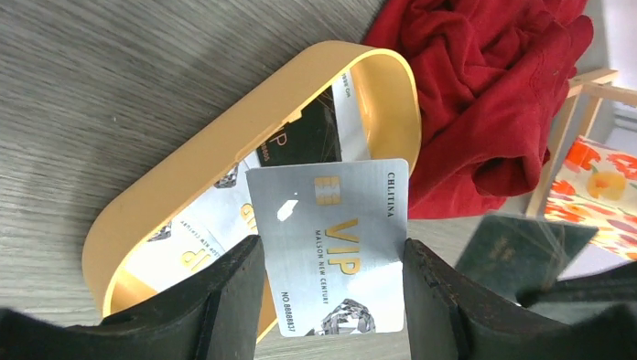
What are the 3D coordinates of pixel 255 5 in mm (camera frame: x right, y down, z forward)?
(-29, -81, 188)

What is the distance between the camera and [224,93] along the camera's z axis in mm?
195

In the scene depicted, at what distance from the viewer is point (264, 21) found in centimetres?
19.4

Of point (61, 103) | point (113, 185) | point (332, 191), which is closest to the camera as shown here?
point (332, 191)

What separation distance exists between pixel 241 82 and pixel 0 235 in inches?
4.62

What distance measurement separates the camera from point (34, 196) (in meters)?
0.159

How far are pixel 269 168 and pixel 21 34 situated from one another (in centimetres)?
9.6

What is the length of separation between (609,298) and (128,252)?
0.219 metres

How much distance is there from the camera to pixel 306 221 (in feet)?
0.455

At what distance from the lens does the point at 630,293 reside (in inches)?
7.26

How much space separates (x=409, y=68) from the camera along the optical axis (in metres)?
0.209

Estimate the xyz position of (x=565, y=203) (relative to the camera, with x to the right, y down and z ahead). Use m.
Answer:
(0.253, 0.024, 0.390)

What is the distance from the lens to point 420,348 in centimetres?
10.6

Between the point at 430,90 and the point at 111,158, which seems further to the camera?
the point at 430,90

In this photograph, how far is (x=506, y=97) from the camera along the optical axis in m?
0.225

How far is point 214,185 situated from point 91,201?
0.171ft

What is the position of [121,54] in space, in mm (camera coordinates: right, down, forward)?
(-77, -49, 160)

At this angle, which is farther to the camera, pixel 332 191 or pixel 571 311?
pixel 571 311

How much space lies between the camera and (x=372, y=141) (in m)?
0.267

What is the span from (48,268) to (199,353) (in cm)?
13.2

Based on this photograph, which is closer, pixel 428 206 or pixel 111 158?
pixel 111 158

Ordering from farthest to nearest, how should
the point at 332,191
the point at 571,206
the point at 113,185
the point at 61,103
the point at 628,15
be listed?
the point at 628,15, the point at 571,206, the point at 113,185, the point at 61,103, the point at 332,191

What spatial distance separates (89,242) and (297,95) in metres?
0.108
